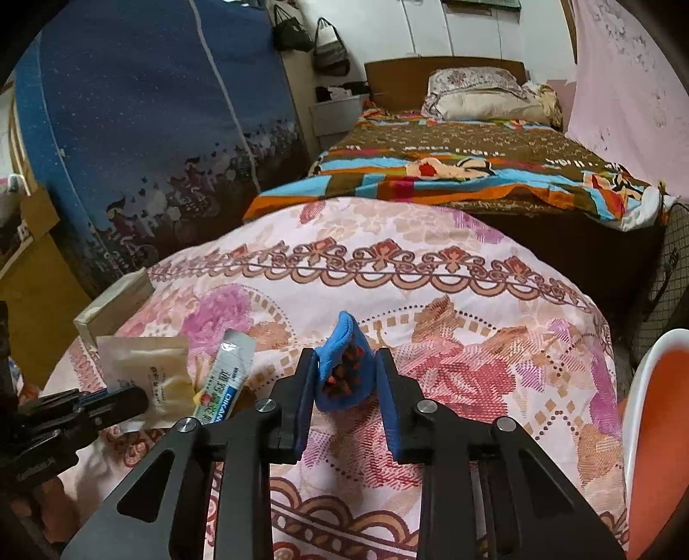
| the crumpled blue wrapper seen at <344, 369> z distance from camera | 10.8 cm. |
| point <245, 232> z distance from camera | 27.1 cm. |
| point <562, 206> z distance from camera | 38.9 cm. |
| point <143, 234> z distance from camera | 65.9 cm. |
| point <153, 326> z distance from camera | 20.5 cm. |
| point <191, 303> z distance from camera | 21.1 cm. |
